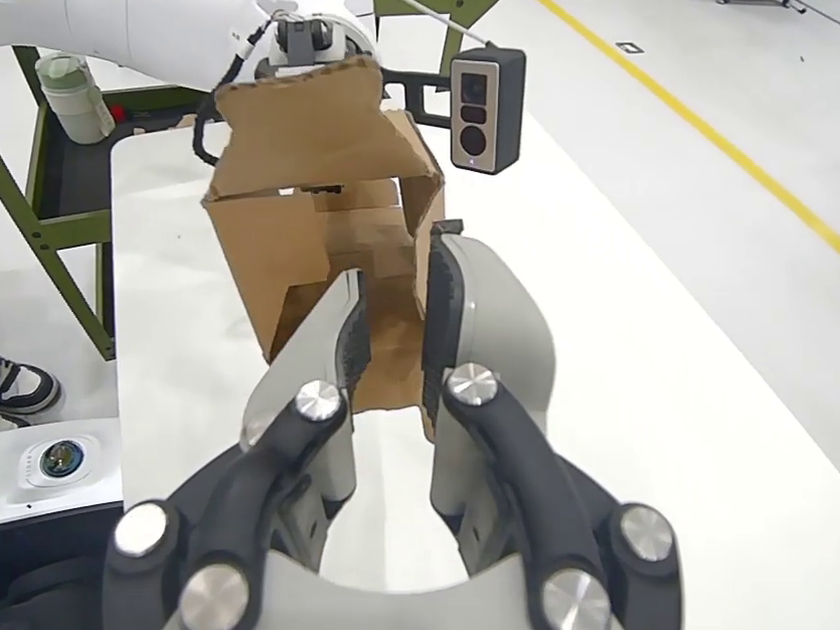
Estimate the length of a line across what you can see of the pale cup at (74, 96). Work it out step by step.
True size ≈ 8.3 cm
Edge pixels: (51, 108), (97, 86)
Apparent size = √((97 − 51)² + (108 − 86)²) = 51 px
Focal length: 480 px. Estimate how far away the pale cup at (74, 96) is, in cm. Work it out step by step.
Depth = focal length × true size ÷ apparent size = 480 × 8.3 ÷ 51 = 78.1 cm
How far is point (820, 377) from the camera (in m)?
1.277
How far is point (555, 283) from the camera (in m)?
0.535
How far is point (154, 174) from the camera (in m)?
0.594
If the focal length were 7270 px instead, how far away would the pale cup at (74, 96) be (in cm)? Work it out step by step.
Depth = focal length × true size ÷ apparent size = 7270 × 8.3 ÷ 51 = 1183.2 cm
